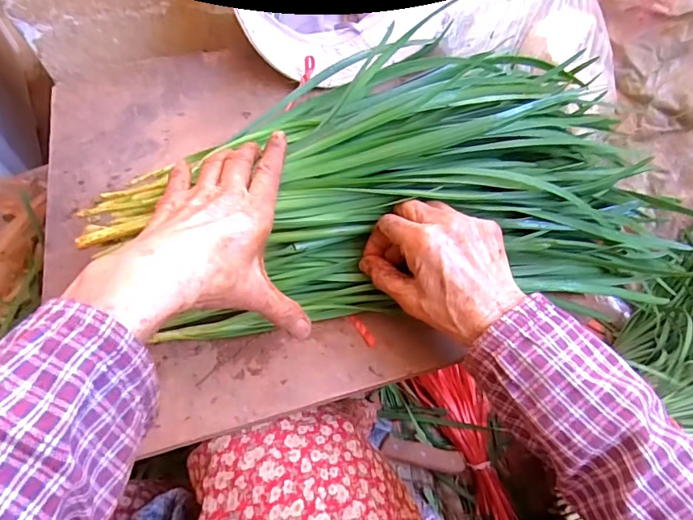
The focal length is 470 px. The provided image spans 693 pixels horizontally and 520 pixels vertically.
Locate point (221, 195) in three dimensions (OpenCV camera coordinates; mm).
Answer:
(-81, -42, 311)

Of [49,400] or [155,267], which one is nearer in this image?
[49,400]

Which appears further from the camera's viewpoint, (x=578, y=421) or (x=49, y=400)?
(x=578, y=421)

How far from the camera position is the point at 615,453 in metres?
0.252

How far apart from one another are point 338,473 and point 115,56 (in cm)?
59.0

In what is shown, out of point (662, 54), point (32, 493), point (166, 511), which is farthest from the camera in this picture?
point (662, 54)

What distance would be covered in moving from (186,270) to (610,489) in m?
0.266

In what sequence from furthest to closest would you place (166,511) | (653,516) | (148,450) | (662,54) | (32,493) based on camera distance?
(662,54) > (166,511) > (148,450) > (653,516) > (32,493)

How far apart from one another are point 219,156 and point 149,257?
125mm

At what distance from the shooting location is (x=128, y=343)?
22.5cm

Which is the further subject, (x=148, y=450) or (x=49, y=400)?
(x=148, y=450)

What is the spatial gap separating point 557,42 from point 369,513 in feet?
2.081

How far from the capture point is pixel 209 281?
0.261 metres

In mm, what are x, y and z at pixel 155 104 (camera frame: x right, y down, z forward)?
(-205, -167, 520)

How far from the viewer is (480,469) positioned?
25.38 inches

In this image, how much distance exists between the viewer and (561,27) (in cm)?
63.7

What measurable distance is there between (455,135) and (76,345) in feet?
0.897

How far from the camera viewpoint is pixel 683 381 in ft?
1.764

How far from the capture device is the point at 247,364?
0.367m

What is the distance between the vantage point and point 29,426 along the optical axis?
7.60 inches

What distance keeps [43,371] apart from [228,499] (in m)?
0.188

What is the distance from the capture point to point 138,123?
1.662ft

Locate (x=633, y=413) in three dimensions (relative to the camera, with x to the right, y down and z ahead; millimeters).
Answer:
(160, 86, 248)
